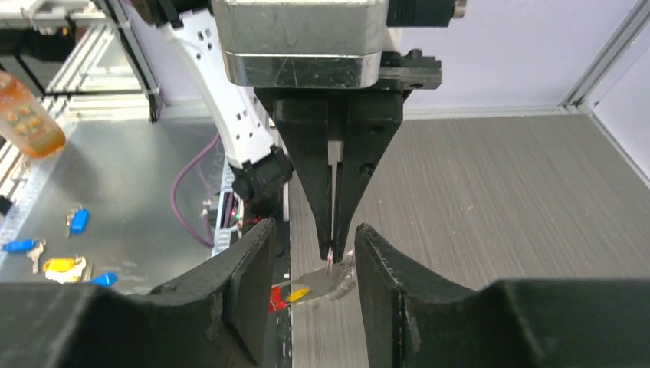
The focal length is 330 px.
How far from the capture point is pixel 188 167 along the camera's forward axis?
656 mm

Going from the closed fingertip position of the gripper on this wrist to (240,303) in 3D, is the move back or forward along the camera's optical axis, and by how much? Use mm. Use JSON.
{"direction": "back", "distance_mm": 69}

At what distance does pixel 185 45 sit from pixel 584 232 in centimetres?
69.9

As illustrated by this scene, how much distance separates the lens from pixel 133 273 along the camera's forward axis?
52.2 centimetres

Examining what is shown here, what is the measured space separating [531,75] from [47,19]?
1.333 meters

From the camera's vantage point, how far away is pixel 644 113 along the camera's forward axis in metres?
0.679

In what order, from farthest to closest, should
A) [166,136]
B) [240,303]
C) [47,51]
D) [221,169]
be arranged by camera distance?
[47,51]
[166,136]
[221,169]
[240,303]

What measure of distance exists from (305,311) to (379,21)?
472mm

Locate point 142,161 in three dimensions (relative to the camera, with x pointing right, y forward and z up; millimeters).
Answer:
(-358, 663, 54)

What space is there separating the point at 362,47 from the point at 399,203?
1.801 ft

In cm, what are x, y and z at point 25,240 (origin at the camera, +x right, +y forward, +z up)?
(-49.9, 55.4, -8.8)

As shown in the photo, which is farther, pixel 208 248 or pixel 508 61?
pixel 508 61

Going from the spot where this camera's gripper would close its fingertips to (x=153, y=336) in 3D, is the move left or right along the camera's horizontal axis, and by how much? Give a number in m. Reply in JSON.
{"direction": "left", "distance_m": 0.020}

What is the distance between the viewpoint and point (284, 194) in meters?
0.609

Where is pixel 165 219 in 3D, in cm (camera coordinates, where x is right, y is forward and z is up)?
(-27.4, 58.4, -5.6)

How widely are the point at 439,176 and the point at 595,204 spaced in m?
0.292

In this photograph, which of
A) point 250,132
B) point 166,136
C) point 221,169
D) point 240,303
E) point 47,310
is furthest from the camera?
point 166,136

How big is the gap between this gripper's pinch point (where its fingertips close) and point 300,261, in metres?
0.408

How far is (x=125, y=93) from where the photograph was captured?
78.8 centimetres

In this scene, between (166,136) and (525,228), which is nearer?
(525,228)

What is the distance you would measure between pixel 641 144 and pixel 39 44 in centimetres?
163.6

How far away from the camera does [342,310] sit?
19.52 inches

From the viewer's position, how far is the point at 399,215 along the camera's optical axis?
59.9 centimetres

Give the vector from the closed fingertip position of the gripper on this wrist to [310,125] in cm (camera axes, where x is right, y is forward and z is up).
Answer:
(-0.2, -1.1, 4.4)

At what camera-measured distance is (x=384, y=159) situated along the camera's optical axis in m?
0.680

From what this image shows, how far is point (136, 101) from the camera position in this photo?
77.1cm

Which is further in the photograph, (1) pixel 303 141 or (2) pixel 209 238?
(2) pixel 209 238
